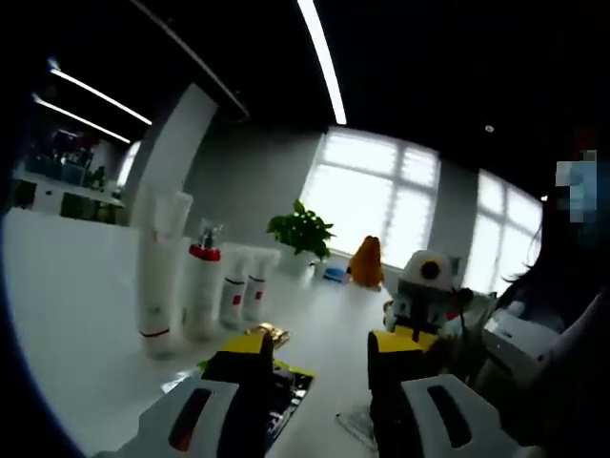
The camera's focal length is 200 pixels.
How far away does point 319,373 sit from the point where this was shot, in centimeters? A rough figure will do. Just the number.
24
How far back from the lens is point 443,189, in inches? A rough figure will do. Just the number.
90
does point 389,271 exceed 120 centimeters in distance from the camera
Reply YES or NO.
YES
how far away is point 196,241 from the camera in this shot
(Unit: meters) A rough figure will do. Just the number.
0.23
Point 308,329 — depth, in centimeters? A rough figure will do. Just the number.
39
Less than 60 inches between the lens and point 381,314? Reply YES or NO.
YES
